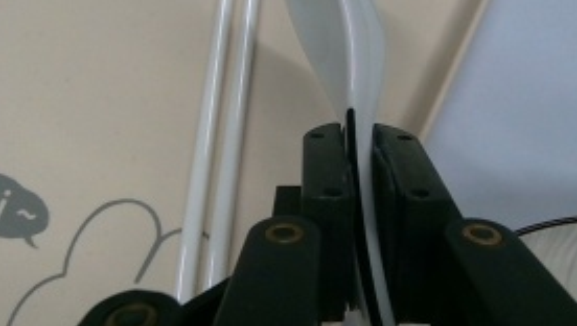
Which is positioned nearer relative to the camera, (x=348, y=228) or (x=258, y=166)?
(x=348, y=228)

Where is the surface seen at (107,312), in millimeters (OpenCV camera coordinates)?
(-24, 20, 62)

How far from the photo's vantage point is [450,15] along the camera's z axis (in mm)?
166

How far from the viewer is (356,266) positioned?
0.09m

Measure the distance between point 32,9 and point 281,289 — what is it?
5.99 inches

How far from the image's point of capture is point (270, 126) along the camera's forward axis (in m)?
0.16

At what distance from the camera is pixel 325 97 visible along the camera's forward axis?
0.525ft

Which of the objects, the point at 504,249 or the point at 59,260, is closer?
the point at 504,249

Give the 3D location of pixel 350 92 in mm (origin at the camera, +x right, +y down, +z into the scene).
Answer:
(15, -17, 108)

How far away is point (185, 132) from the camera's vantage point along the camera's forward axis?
157 mm

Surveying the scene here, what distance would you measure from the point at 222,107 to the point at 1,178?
0.07 meters

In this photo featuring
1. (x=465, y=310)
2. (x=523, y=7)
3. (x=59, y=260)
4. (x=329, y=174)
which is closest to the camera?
(x=465, y=310)

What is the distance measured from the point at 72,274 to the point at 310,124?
91mm

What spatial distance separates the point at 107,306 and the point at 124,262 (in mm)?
92

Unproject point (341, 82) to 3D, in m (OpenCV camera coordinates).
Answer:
(0.014, -0.020, 0.114)

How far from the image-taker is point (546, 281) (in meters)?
0.06

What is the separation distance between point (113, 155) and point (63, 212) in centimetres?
2.4

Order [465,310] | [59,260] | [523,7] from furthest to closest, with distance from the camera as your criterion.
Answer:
[523,7], [59,260], [465,310]

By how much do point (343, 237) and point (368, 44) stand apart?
5.6 centimetres

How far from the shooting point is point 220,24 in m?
0.16

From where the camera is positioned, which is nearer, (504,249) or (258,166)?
(504,249)

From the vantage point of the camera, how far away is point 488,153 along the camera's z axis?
0.532 ft

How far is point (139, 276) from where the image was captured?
15.0cm
